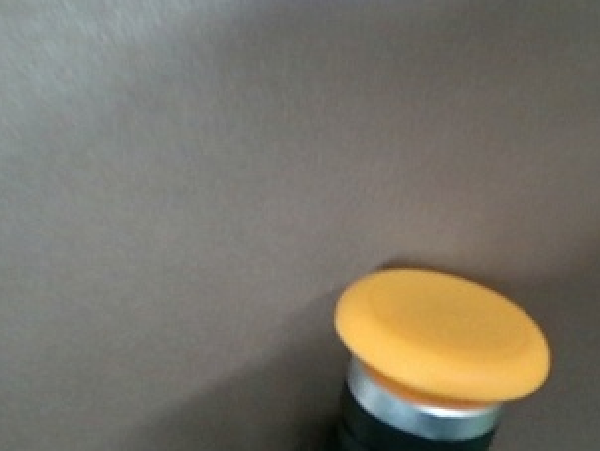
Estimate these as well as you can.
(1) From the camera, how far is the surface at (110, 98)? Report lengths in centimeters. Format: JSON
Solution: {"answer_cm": 15.1}
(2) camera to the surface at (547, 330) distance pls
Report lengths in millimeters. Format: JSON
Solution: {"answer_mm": 154}
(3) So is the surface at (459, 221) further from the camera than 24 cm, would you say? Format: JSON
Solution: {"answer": false}
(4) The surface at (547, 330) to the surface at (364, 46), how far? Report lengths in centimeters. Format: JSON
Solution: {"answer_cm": 6.7}
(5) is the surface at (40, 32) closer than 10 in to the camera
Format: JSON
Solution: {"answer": true}
